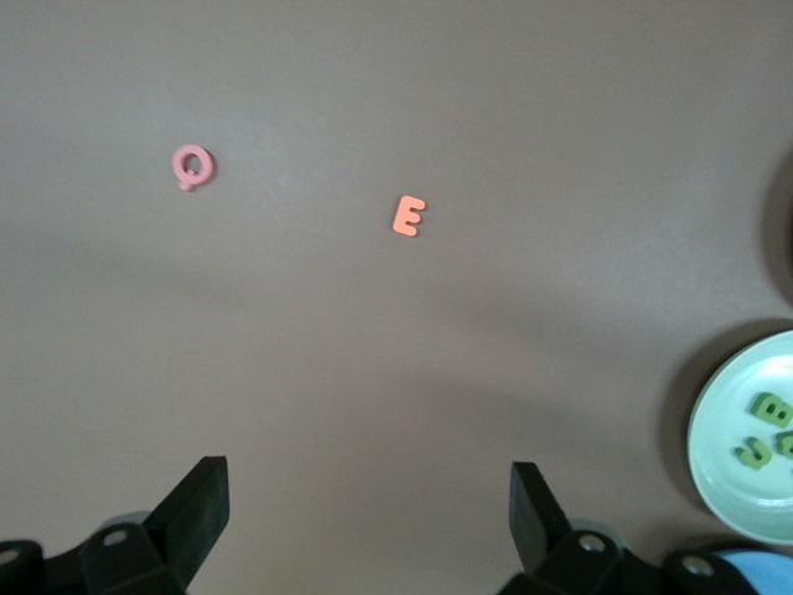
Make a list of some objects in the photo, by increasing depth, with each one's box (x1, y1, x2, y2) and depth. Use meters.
pink letter Q: [171, 145, 214, 191], 0.405 m
orange letter E: [393, 196, 426, 237], 0.408 m
mint green plate: [688, 331, 793, 544], 0.441 m

